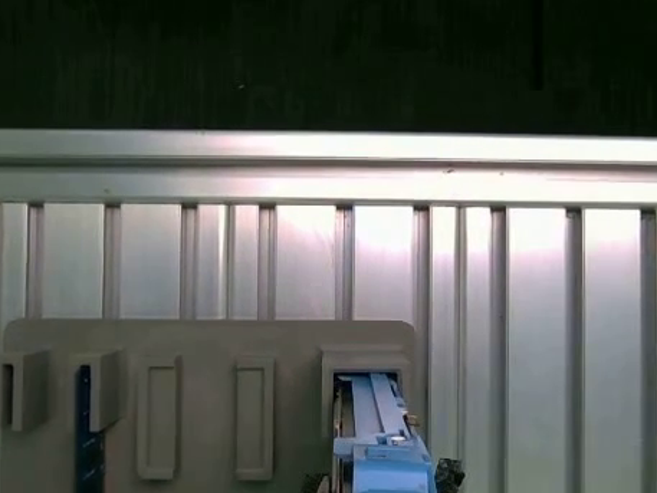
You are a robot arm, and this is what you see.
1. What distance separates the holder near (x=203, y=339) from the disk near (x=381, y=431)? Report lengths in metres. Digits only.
0.141
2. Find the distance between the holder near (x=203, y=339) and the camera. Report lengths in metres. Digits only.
0.283
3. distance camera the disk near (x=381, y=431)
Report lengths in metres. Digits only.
0.165
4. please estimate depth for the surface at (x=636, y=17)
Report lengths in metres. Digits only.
1.109
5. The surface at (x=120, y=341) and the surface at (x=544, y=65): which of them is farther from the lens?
surface at (x=544, y=65)
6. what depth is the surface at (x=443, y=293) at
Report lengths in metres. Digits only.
0.292
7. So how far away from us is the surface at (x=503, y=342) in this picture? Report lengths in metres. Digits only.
0.291
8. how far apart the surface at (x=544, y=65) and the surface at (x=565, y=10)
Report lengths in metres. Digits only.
0.120
